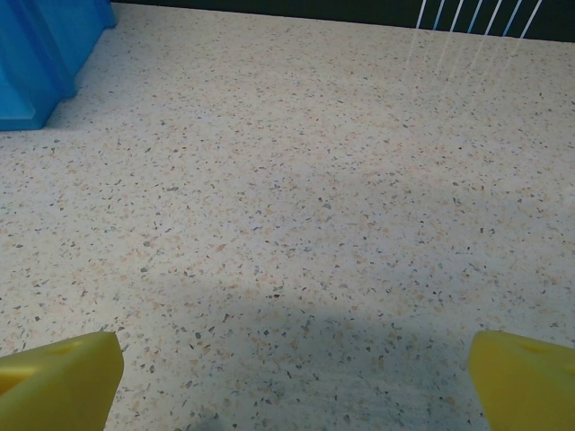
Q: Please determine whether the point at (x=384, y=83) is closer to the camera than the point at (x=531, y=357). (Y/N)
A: N
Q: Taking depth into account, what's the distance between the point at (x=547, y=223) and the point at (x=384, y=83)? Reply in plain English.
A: 176 millimeters
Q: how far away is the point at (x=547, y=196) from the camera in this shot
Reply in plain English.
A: Estimated at 231 millimeters.
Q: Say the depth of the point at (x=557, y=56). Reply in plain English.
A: The depth is 352 millimeters.
